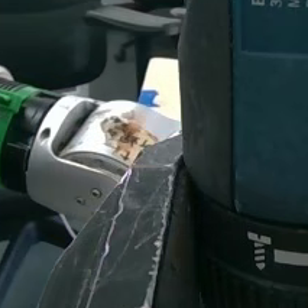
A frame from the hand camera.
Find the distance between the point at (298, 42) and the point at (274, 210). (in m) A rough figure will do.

0.02

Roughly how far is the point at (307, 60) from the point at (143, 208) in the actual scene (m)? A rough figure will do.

0.03

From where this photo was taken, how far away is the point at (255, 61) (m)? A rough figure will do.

0.06

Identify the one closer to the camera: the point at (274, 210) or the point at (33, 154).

point at (274, 210)

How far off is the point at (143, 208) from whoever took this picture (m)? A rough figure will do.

0.07

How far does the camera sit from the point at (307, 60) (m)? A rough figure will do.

0.06

